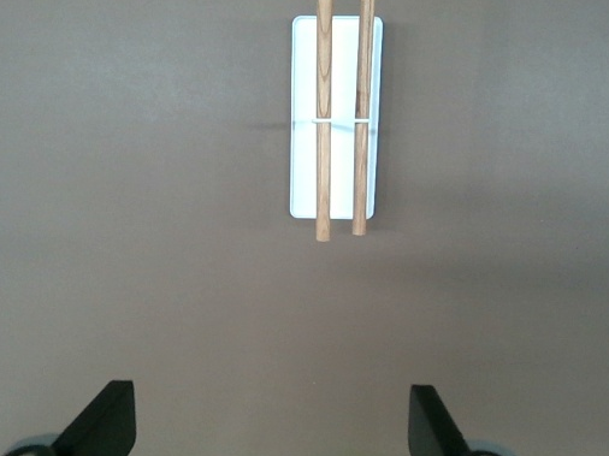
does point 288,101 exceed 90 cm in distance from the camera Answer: No
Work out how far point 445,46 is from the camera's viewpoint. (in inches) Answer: About 21.8 in.
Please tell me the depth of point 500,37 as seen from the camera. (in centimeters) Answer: I'd estimate 55.1 cm.
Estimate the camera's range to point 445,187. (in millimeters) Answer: About 589 mm.
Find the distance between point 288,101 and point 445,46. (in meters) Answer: 0.198 m
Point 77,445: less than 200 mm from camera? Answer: Yes
